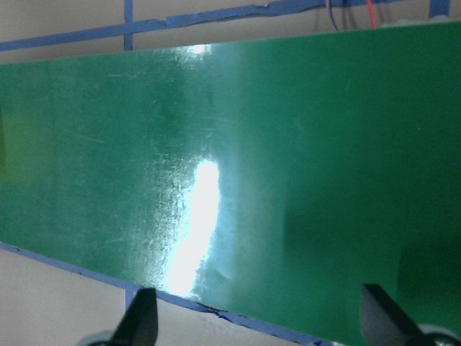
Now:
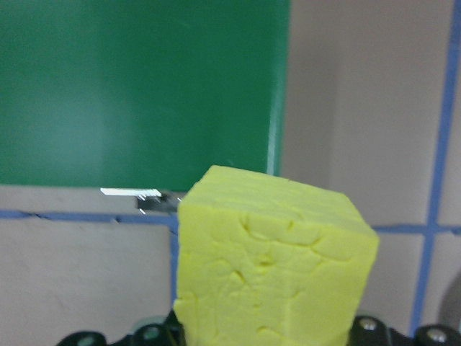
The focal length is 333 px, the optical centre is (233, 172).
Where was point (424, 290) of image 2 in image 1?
out of view
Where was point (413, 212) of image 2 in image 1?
out of view
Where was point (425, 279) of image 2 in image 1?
out of view
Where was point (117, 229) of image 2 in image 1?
out of view
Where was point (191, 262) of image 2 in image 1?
moved
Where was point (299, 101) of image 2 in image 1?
out of view
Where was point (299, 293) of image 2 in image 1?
out of view
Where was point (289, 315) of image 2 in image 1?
out of view
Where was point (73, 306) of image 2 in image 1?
out of view
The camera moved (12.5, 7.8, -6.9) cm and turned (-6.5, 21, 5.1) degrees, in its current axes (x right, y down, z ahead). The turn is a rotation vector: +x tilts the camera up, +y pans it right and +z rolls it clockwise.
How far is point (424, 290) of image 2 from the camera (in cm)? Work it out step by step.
Same point in image 1: out of view, so can't triangulate
Estimated depth: about 32.5 cm
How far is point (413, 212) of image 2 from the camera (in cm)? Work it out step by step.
Same point in image 1: out of view, so can't triangulate
Estimated depth: about 30.8 cm
